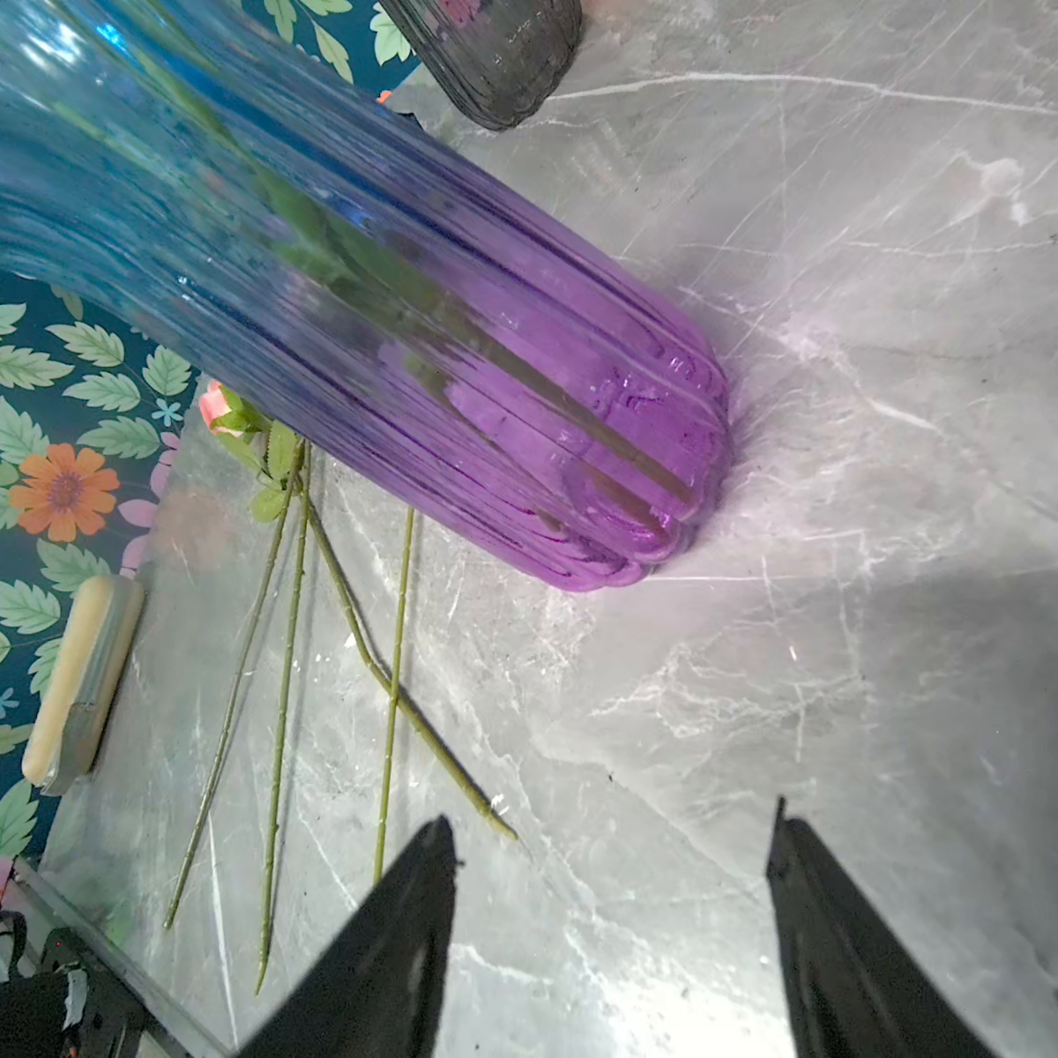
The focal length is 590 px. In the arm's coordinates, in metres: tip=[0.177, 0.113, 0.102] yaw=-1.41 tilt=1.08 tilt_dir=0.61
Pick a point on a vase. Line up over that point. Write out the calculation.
Vase: at (113, 148)
Going straight down, the gripper lands at: (825, 833)
Error right in the picture ≈ -0.063 m
Error up in the picture ≈ 0.122 m
Picture right, in the arm's axes = (cos(yaw), sin(yaw)) = (cos(-1.41), sin(-1.41)) = (0.160, -0.987)
Picture up, in the arm's axes = (-sin(yaw), cos(yaw)) = (0.987, 0.160)
Move = error right * picture right + error up * picture up = -0.063 * (0.160, -0.987) + 0.122 * (0.987, 0.160) = (0.110, 0.082) m
Target = tip + move = (0.177, 0.113) + (0.110, 0.082) = (0.287, 0.195) m
Distance to move = sqrt(0.110^2 + 0.082^2) = 0.137 m
Lined up to begin with (within 0.02 m)? 0.137 >= 0.02, so no
